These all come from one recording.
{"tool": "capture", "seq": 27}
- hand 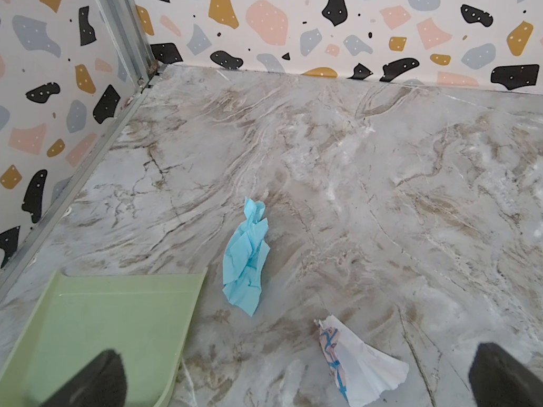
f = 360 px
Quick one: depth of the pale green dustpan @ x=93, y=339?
10.8 inches.
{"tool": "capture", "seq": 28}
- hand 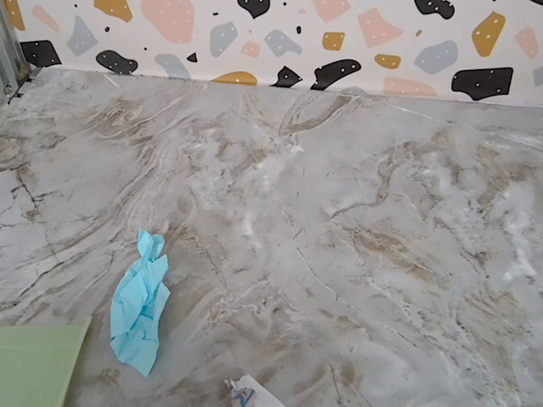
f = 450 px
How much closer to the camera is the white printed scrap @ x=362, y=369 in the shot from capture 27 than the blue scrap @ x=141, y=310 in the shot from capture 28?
2.3 inches.
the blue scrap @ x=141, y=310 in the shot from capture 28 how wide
1.4 inches.
